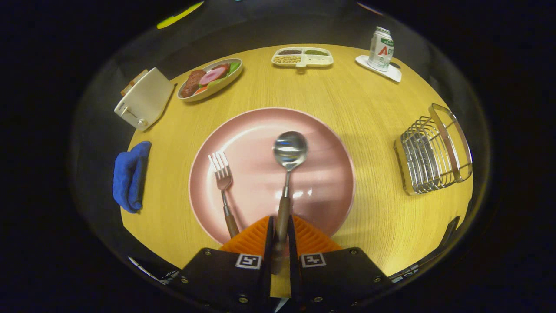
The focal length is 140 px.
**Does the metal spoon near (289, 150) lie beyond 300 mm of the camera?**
no

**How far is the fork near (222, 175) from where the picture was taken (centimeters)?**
approximately 17.6 cm

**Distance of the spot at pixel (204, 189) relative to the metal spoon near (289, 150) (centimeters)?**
approximately 12.6 cm

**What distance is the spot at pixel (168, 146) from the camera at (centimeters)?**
approximately 23.6 cm

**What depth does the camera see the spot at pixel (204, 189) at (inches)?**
approximately 6.6 in

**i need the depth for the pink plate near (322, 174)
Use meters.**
approximately 0.159 m

